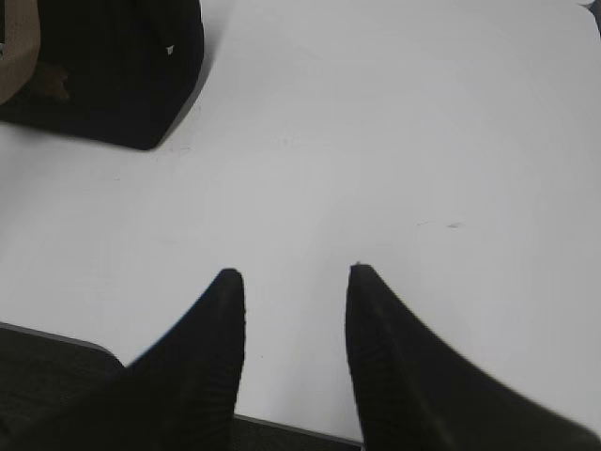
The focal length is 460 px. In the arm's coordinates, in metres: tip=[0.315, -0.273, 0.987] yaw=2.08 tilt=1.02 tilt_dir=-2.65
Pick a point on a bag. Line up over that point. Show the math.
Bag: pixel (122, 75)
Spot straight below the gripper: (284, 431)
Gap right in the picture ~ -0.128 m
Gap up in the picture ~ 0.245 m
Picture right, in the arm's axes = (cos(yaw), sin(yaw)) = (cos(2.08), sin(2.08)) = (-0.487, 0.873)
Picture up, in the arm's axes = (-sin(yaw), cos(yaw)) = (-0.873, -0.487)
Move = gap right * picture right + gap up * picture up = -0.128 * (-0.487, 0.873) + 0.245 * (-0.873, -0.487) = (-0.152, -0.231) m
Target = tip + move = (0.315, -0.273) + (-0.152, -0.231) = (0.163, -0.504) m
Distance to move = sqrt((-0.152)**2 + (-0.231)**2) = 0.277 m
Already lined up (within 0.02 m)? 0.277 >= 0.02, so no
